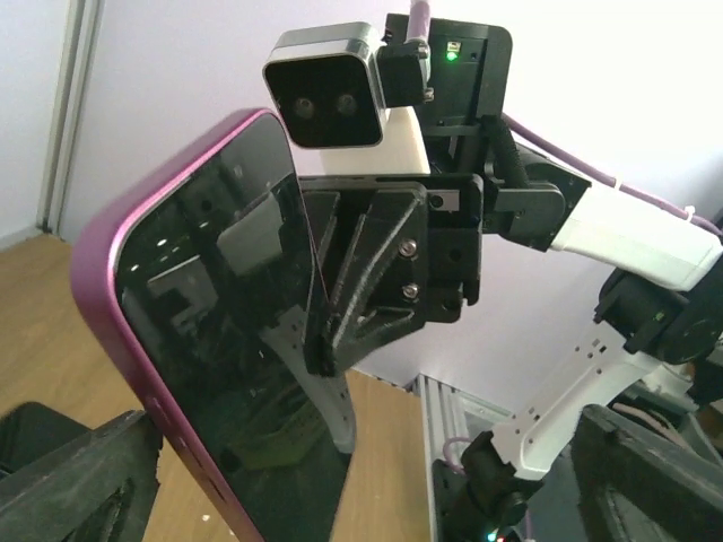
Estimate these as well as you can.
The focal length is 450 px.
Looking at the gripper, is the phone located at 197,282 off to its left or its right?
Left, no doubt.
Move the jaws to point at the pink case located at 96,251: how far each way?
3.9 centimeters to the left and 4.8 centimeters up in the gripper's frame.
In the wrist image, what vertical offset does the phone located at 197,282 have from the end effector's pointing axis?
3.5 centimeters up in the wrist view.
